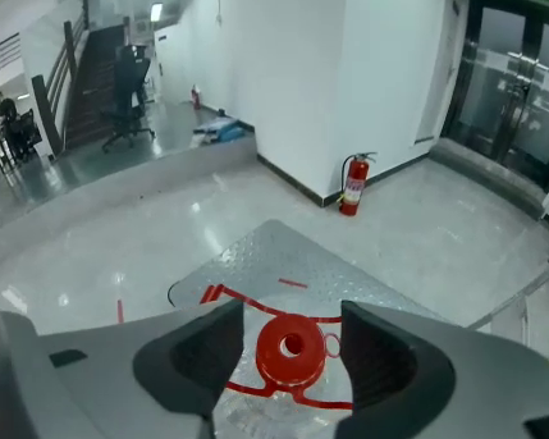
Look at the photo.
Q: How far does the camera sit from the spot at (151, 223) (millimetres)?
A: About 1324 millimetres.
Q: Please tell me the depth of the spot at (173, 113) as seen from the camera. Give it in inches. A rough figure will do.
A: About 118 inches.
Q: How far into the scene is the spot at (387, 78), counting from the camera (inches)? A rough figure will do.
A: About 39 inches.
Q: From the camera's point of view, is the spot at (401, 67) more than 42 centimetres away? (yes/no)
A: Yes.
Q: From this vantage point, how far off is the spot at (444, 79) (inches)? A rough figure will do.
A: About 59 inches.
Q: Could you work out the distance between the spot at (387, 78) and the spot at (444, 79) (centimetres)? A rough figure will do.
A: About 159 centimetres.
